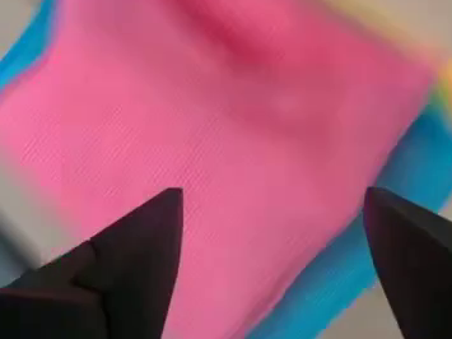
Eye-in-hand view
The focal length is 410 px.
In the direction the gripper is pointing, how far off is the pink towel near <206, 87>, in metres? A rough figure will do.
Approx. 0.07m.
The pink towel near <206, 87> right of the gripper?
no
